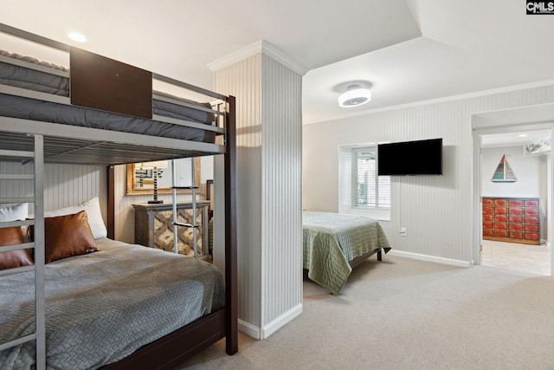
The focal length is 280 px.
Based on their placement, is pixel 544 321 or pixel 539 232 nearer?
pixel 544 321

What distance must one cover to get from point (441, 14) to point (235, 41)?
5.19 ft

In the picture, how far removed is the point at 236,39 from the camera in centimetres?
228

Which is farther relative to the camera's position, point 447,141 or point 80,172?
point 447,141

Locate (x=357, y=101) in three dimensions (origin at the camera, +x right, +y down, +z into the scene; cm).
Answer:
(103, -107, 364)

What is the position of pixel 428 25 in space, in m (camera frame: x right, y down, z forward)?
(1.19, -1.24, 2.20)

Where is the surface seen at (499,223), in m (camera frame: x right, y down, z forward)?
(5.13, 0.90, 6.50)

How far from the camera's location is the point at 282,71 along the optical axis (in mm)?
2557

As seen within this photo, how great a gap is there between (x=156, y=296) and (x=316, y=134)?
4722 mm

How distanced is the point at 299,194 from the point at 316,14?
1.53 m

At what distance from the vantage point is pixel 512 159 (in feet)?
22.5

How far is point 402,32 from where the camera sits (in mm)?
2191

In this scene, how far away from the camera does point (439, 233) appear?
440cm

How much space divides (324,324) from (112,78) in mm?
2427

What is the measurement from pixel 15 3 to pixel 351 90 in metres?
3.20

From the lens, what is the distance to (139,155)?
2496mm

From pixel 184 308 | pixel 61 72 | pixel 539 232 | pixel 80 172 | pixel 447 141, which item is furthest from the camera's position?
pixel 539 232

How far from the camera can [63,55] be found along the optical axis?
8.95ft

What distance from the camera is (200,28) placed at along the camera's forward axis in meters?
2.13

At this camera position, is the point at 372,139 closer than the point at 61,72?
No

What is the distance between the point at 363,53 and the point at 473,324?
8.54 ft

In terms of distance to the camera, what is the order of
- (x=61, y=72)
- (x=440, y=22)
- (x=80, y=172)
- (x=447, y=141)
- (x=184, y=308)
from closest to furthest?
1. (x=61, y=72)
2. (x=184, y=308)
3. (x=440, y=22)
4. (x=80, y=172)
5. (x=447, y=141)

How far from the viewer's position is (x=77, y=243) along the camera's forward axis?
8.21ft
